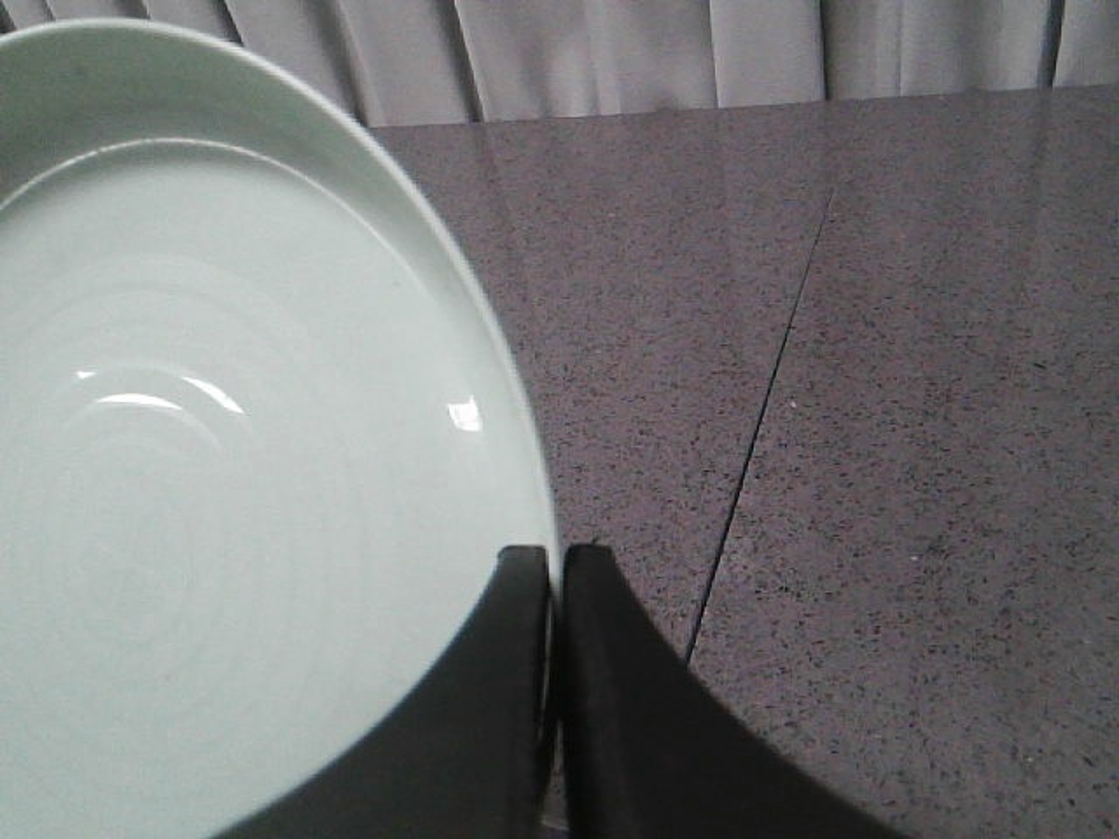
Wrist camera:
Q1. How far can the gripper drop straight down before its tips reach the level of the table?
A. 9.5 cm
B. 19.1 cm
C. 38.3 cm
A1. B

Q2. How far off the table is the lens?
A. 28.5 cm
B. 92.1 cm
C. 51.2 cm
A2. A

